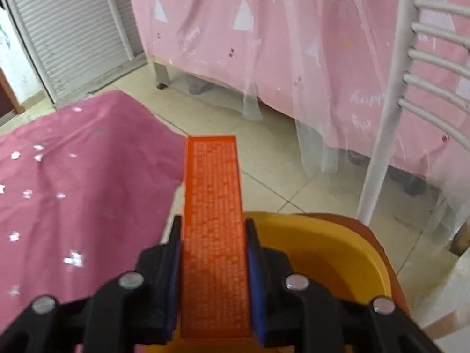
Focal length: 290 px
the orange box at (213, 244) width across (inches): 1
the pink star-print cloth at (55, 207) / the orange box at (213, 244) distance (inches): 6
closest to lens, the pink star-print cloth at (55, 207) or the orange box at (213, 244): orange box
